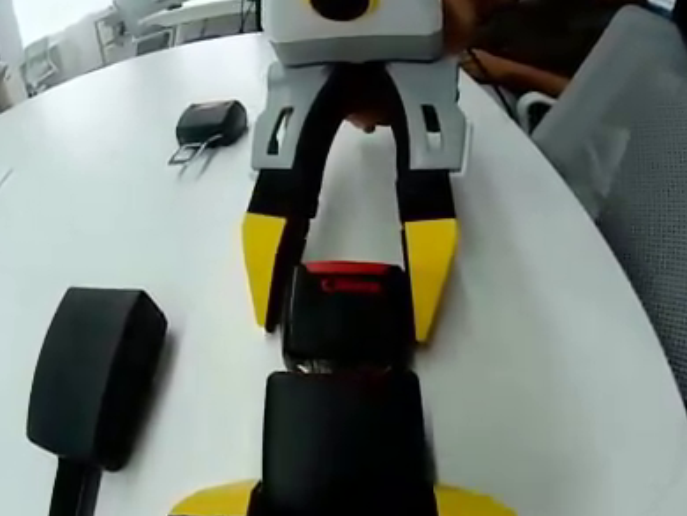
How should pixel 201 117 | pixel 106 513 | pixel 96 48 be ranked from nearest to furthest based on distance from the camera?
pixel 106 513 < pixel 201 117 < pixel 96 48

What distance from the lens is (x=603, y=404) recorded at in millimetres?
133

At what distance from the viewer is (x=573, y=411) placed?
132 mm

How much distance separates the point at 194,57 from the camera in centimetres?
52.4

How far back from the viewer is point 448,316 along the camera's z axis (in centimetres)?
16.7

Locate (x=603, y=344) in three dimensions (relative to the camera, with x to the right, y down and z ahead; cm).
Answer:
(13.5, 3.9, 15.6)

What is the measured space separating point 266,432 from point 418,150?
0.123 metres

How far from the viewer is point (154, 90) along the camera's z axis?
41.3cm

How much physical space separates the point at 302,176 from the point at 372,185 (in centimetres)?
8.4

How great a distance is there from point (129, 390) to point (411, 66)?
7.37 inches

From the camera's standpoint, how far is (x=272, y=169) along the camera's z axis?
0.165 m

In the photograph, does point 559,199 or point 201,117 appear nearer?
point 559,199

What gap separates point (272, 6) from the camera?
13.4cm

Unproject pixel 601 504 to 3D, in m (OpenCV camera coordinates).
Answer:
(0.108, 0.096, 0.101)

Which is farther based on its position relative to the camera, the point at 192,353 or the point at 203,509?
the point at 192,353

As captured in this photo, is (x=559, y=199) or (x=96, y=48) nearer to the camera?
(x=559, y=199)

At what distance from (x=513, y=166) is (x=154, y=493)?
306 mm

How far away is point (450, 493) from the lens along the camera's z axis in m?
0.086

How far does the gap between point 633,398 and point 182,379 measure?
0.213m

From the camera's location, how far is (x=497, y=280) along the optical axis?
183mm

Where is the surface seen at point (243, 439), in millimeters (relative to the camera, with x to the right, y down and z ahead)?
(-38, 68, 126)

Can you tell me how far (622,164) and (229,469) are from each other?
319 millimetres

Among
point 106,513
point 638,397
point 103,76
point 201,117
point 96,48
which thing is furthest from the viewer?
point 96,48
